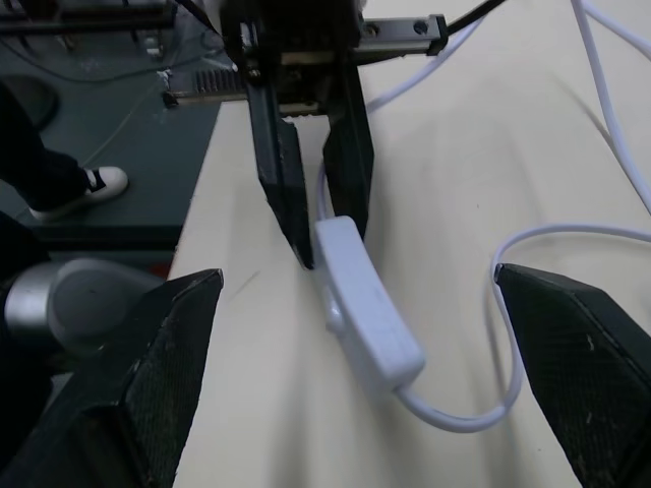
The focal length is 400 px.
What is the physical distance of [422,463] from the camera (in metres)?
0.162

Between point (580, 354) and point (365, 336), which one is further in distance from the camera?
point (365, 336)

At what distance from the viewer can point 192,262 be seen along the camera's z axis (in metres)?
0.214

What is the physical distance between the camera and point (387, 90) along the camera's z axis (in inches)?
11.04

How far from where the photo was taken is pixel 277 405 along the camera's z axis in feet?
0.578

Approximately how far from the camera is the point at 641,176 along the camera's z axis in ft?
0.769

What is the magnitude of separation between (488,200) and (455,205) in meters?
0.020

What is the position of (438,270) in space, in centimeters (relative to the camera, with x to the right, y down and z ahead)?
(6.1, 1.4, 20.7)

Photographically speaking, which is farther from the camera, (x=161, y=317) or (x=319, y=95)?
(x=319, y=95)

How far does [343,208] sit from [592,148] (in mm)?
199

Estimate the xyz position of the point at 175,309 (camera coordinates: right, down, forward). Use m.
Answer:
(-0.027, 0.012, 0.074)

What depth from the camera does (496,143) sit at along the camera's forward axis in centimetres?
25.4

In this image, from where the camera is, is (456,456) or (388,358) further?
(456,456)

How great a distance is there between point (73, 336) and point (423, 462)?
0.287 m

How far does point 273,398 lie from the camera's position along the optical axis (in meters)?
0.178

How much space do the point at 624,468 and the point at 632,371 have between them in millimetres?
16

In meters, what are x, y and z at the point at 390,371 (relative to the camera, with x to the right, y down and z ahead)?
(0.016, 0.030, 0.094)

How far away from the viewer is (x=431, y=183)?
0.238 metres

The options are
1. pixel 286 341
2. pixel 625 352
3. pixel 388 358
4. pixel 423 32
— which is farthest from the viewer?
pixel 286 341

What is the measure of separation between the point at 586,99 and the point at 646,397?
0.282 meters

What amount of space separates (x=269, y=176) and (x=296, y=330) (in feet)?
0.291

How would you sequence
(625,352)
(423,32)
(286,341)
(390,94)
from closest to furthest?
1. (625,352)
2. (423,32)
3. (286,341)
4. (390,94)

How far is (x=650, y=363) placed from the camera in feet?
0.198
